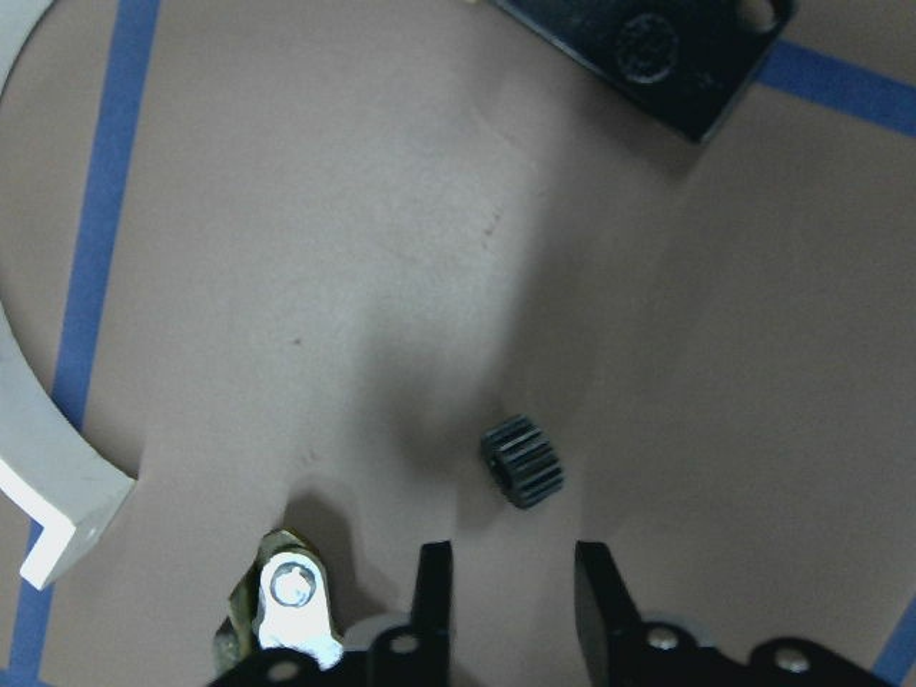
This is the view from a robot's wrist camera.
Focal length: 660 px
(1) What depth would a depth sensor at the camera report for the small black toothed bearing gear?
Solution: ~17.4 centimetres
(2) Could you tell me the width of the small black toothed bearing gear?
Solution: ~1.8 centimetres
